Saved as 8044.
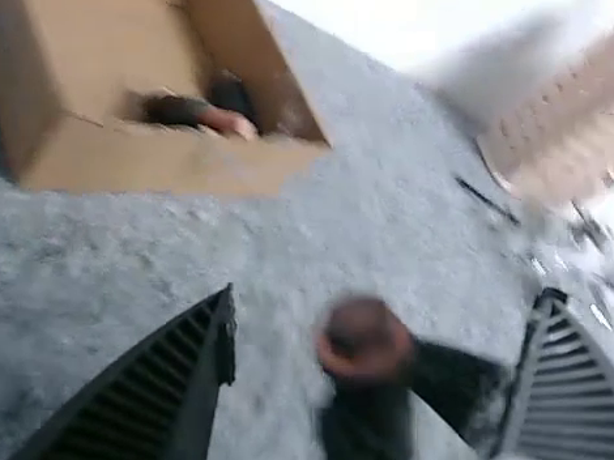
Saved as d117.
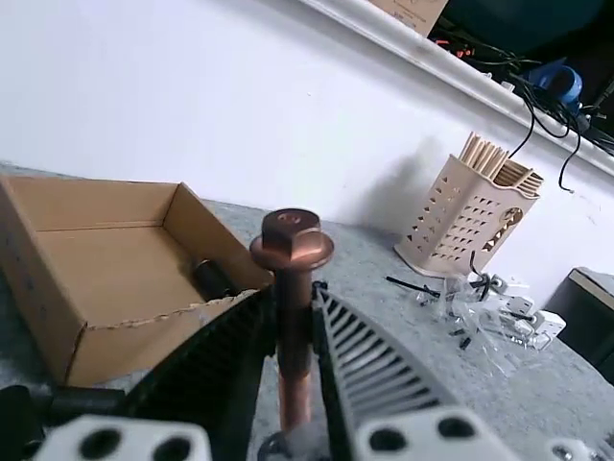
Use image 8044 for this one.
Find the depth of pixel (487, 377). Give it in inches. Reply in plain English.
The camera is 5.6 in from pixel (487, 377).
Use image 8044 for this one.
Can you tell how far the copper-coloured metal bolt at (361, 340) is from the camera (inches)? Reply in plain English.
Approximately 5.0 in.
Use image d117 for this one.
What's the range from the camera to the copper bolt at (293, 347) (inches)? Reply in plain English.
About 4.6 in.
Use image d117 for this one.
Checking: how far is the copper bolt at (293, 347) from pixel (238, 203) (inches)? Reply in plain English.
Looks like 17.5 in.
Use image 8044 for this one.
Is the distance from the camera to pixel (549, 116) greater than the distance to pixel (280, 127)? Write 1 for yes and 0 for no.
1
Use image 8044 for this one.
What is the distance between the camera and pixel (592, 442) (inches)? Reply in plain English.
About 3.3 in.
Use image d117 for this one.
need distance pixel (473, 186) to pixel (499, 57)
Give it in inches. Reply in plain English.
It's about 10.3 in.
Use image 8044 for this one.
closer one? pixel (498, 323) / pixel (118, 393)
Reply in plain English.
Pixel (118, 393) is closer to the camera.
